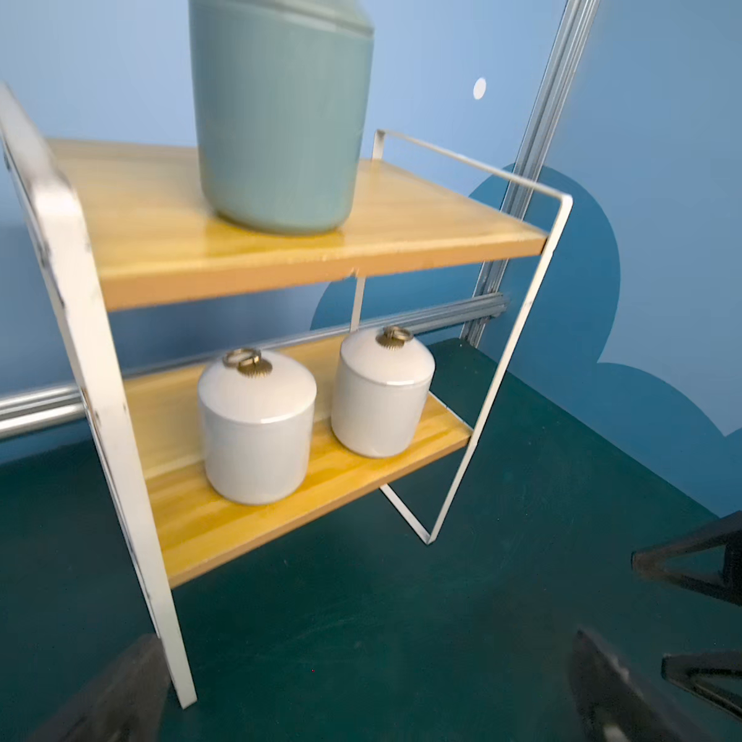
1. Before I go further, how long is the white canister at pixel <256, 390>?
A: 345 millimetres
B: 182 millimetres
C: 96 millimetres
C
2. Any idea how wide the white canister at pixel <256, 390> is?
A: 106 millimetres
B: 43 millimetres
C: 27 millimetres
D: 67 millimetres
D
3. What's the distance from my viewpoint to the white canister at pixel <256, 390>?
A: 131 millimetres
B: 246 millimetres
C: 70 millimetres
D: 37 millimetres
B
